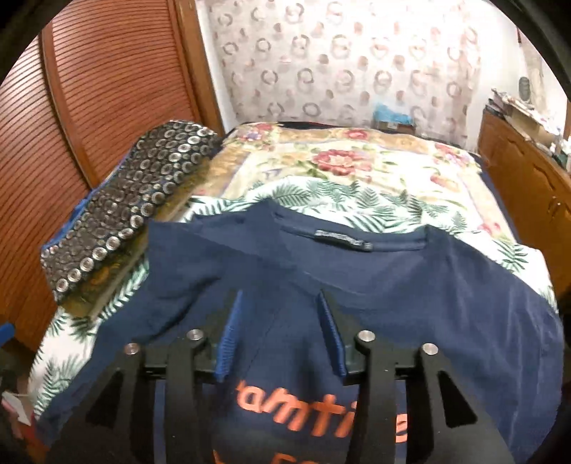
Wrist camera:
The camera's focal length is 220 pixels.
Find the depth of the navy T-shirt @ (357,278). approximately 182 millimeters
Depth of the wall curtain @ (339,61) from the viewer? approximately 1276 millimeters
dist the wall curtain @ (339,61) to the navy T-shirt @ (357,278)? approximately 1836 millimeters
